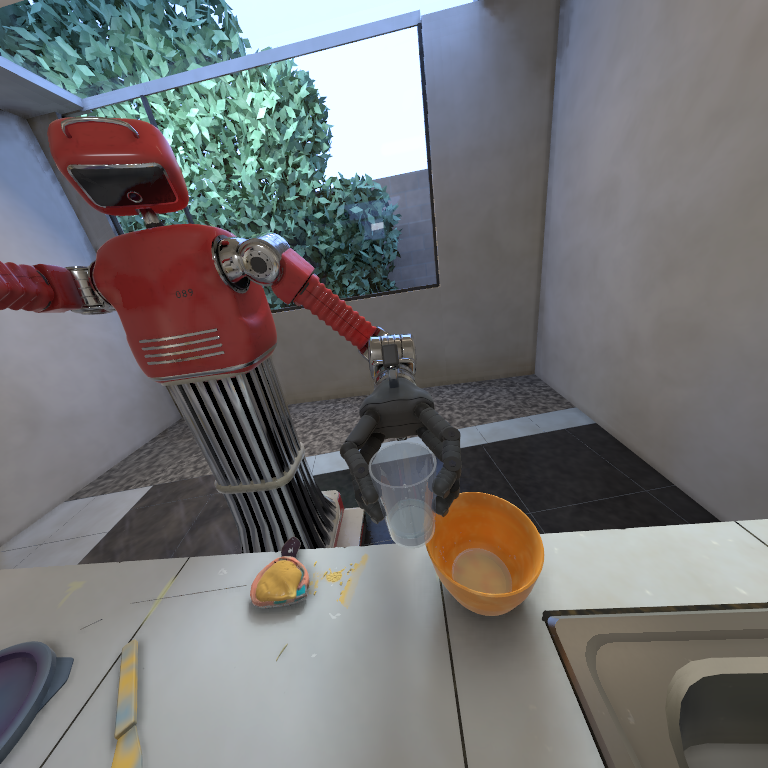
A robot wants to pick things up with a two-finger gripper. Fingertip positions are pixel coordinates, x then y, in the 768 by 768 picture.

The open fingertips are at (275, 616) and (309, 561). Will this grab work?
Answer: Yes

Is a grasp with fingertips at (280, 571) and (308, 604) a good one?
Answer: No

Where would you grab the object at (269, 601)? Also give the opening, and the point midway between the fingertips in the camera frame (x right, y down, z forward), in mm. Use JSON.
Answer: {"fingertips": [[247, 594], [311, 565]], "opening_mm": 87, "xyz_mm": [-146, 274, 379]}

